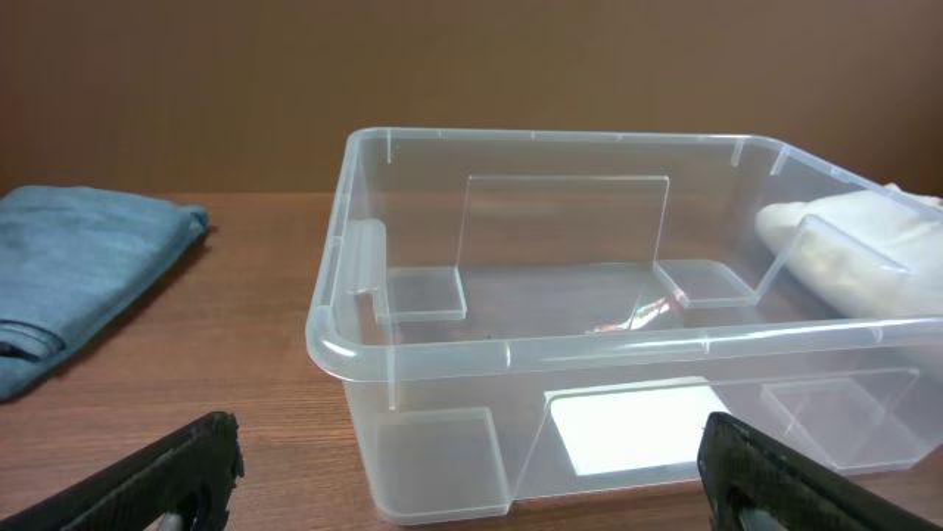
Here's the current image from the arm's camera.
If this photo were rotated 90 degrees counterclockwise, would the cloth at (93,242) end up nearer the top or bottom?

bottom

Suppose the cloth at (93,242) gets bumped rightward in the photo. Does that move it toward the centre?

yes

